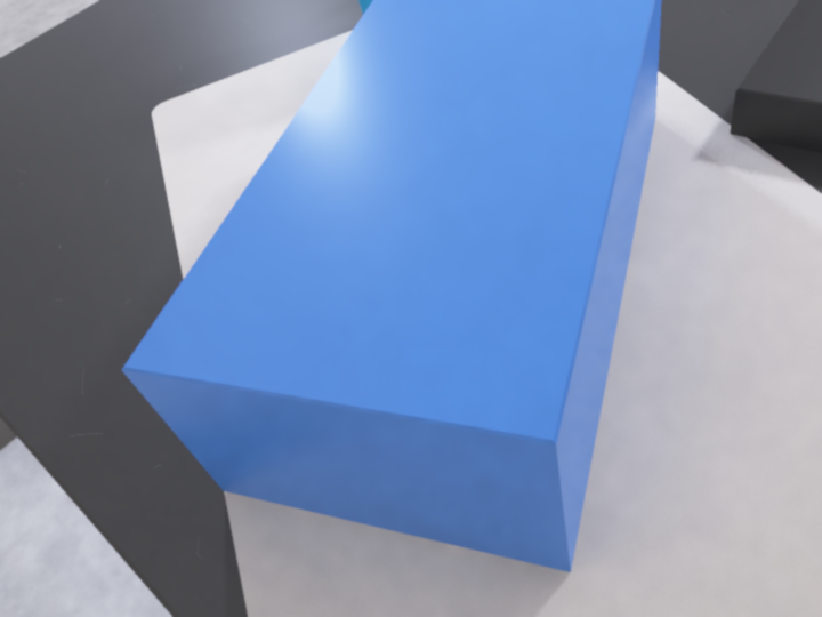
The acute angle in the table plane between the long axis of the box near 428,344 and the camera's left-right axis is 72 deg.
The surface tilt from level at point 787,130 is 90 deg.
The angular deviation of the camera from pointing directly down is 43 deg.
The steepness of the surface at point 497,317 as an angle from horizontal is 0 deg.
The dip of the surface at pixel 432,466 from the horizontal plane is 90 deg.
